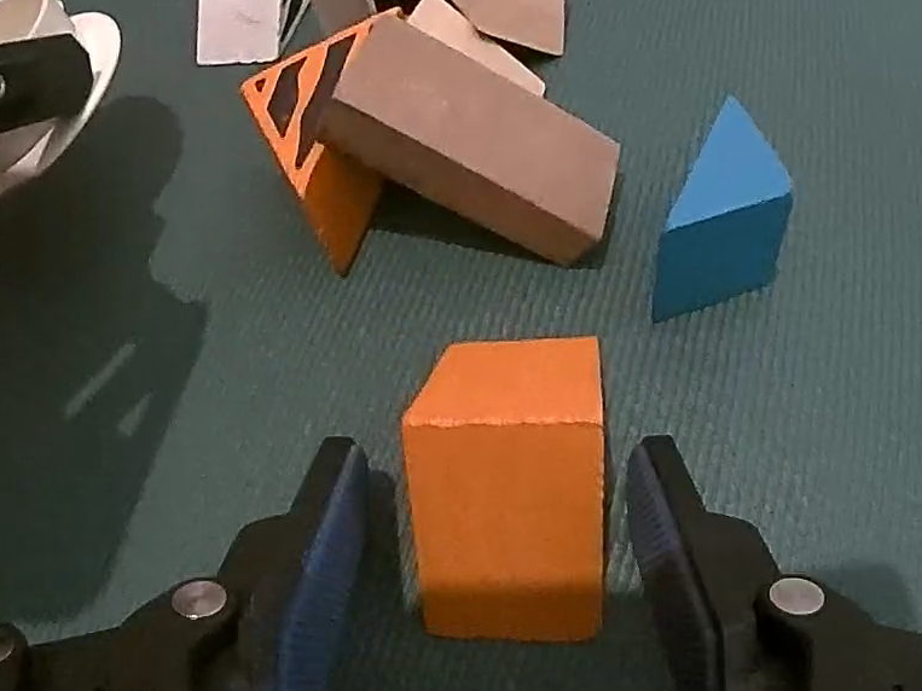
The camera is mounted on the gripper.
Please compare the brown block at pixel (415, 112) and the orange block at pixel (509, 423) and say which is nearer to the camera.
Going with the orange block.
